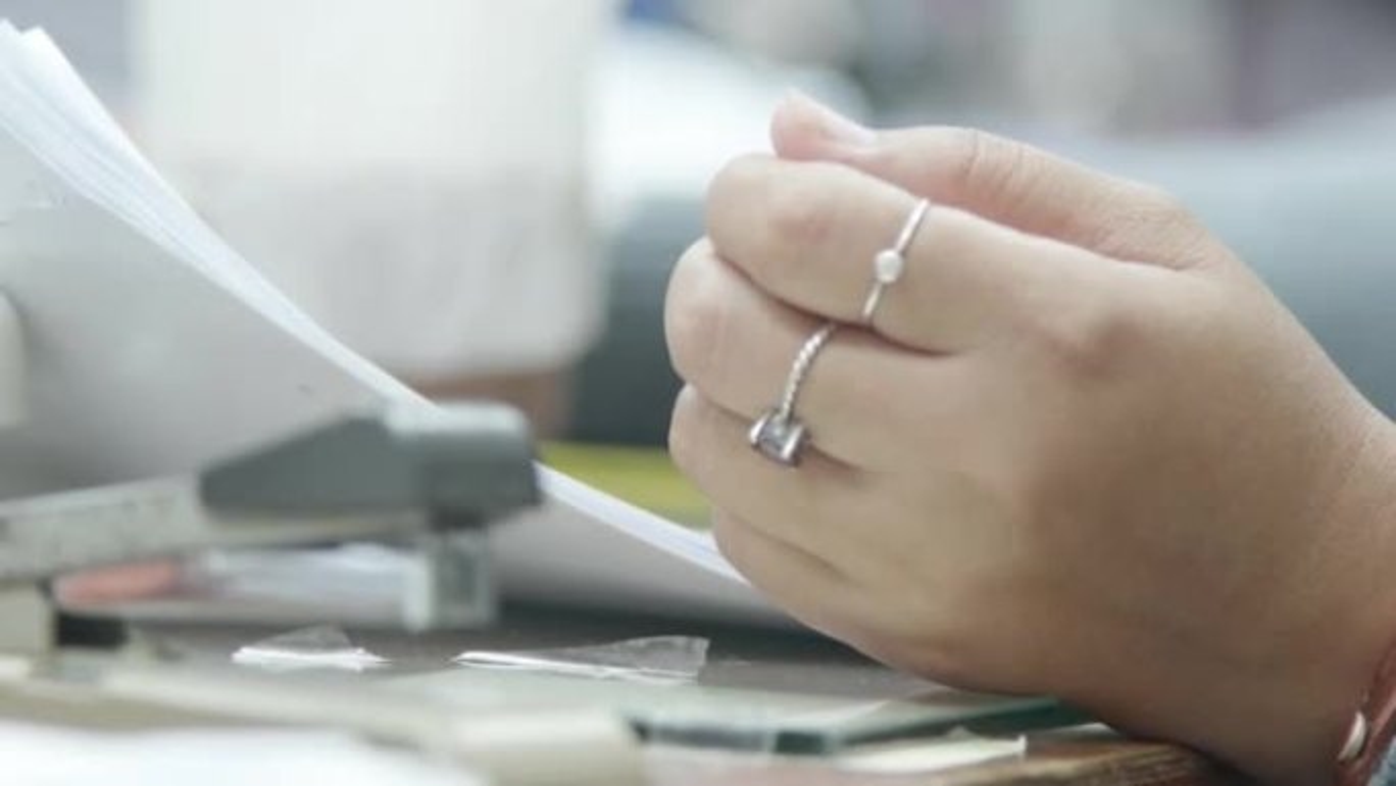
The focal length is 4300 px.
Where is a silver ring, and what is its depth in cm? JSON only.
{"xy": [782, 417], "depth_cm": 56.1}
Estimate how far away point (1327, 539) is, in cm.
58.0
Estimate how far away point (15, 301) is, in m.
0.576
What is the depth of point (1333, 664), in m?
0.584
